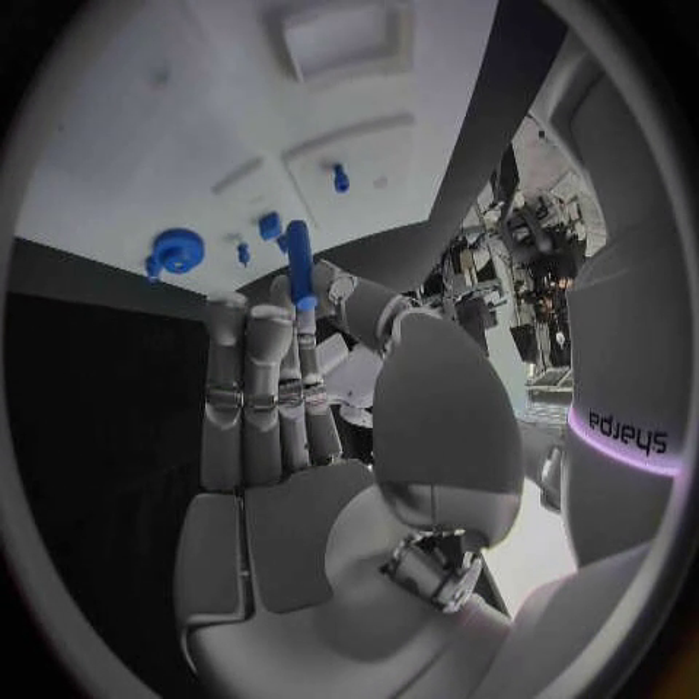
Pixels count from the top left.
The distance from the camera to point (398,150) is 13.8 centimeters.
Seen from the camera, point (274,174) lies at a depth of 13.7 centimeters.
Along the camera's viewing axis, point (408,255) is 38.1 centimeters out.
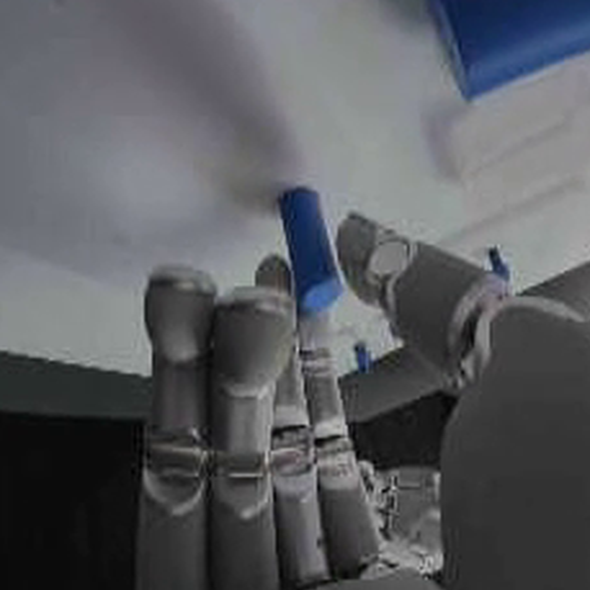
The distance from the camera to the small blue peg at (307,248) is 12.6 centimeters.
Seen from the camera, point (189,148) lies at a depth of 11.9 centimeters.
Along the camera's viewing axis, point (477,65) is 7.4 centimeters out.
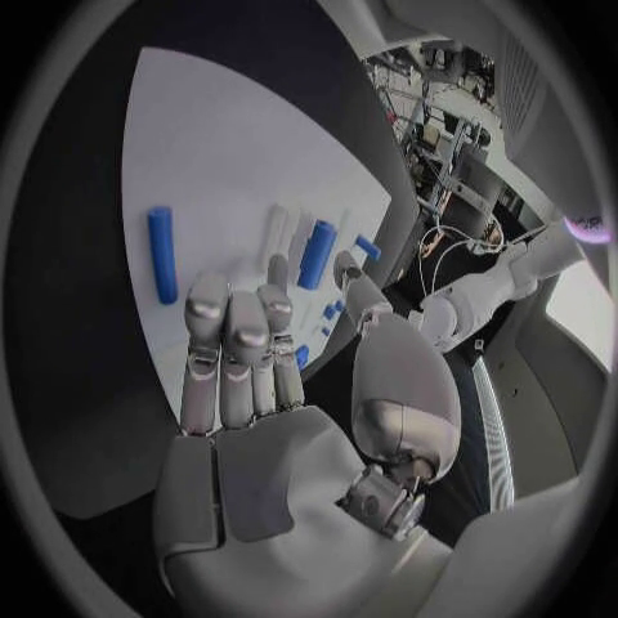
The distance from the camera to the cylinder at (314,254) is 17.6 centimeters.
Seen from the camera, the board at (219,143) lies at a depth of 8.2 centimeters.
Along the camera's viewing axis, point (438,215) is 87.8 centimeters out.
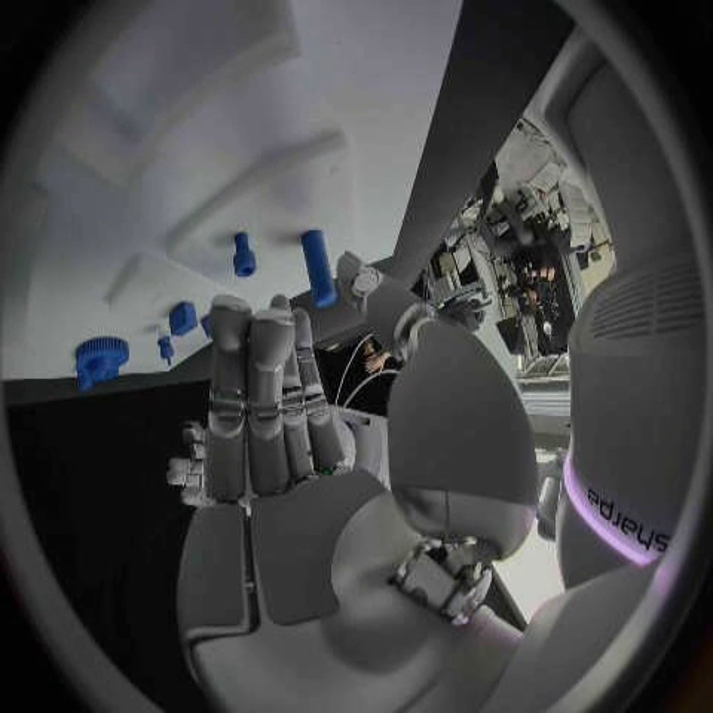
The distance from the camera to point (223,268) is 12.1 centimeters.
Seen from the camera, point (263,259) lies at a depth of 13.5 centimeters.
Along the camera's viewing axis, point (504,244) is 161.9 centimeters out.
